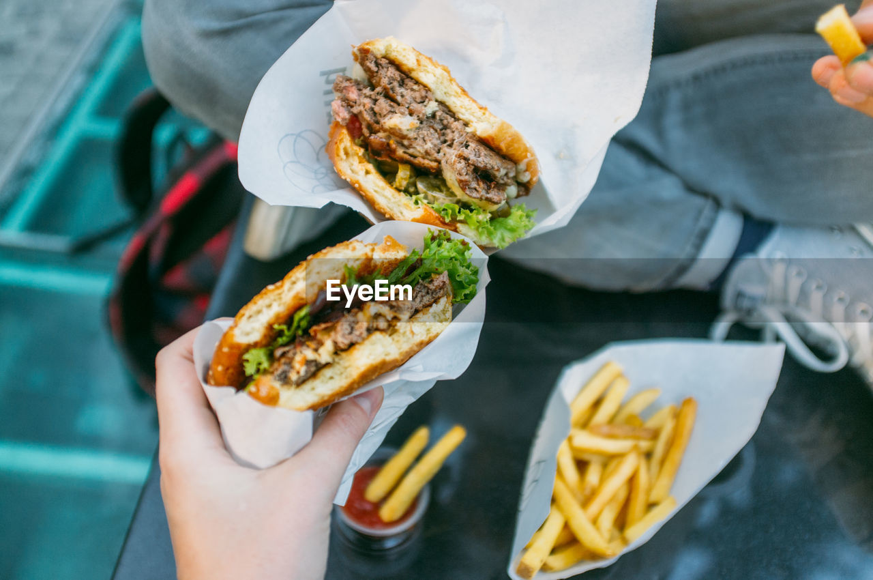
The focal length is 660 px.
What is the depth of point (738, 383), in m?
0.404
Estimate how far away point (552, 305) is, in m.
0.475
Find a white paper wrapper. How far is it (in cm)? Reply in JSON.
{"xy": [398, 384], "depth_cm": 32.9}
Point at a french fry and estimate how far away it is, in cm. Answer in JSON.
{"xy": [675, 451], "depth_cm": 38.1}
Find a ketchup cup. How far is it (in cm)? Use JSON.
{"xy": [367, 516], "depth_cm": 37.8}
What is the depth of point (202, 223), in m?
0.533
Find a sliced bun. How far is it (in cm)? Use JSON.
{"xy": [292, 301], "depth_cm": 30.0}
